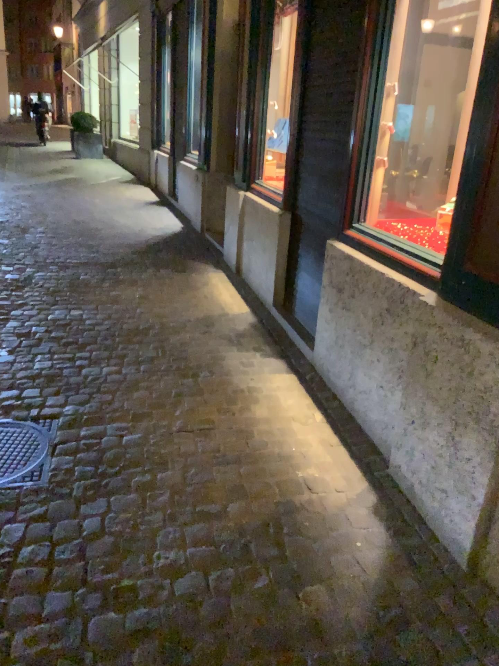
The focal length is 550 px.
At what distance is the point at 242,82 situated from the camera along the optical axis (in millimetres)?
4699

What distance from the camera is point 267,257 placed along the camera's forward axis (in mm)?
4212

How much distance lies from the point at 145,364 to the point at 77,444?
853mm

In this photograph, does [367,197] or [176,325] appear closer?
[367,197]

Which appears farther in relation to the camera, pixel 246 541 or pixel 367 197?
pixel 367 197

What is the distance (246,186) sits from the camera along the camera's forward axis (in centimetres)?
481

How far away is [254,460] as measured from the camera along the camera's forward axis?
2.36 metres

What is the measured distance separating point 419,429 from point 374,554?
0.48 m

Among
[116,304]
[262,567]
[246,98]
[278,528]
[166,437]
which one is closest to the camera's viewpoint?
[262,567]

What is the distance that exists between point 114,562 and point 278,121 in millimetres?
3584

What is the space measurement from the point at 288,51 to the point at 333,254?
169 centimetres

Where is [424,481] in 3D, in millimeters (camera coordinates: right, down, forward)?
(643, 546, 2047)

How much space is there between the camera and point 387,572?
181cm

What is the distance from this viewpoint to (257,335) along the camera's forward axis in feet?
12.1

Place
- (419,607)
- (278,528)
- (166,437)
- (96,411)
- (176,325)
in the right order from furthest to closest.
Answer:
1. (176,325)
2. (96,411)
3. (166,437)
4. (278,528)
5. (419,607)

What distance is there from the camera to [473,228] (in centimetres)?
183

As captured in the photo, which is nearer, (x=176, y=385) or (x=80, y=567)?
(x=80, y=567)

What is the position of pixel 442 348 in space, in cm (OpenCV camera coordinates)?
(66, 5, 190)

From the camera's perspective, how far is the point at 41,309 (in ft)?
12.8

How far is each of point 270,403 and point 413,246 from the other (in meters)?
1.05

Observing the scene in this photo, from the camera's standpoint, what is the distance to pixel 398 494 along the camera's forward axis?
7.13 ft

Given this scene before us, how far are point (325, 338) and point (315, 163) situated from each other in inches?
45.4

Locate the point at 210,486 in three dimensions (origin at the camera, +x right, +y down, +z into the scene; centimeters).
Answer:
(-15, 60, 218)
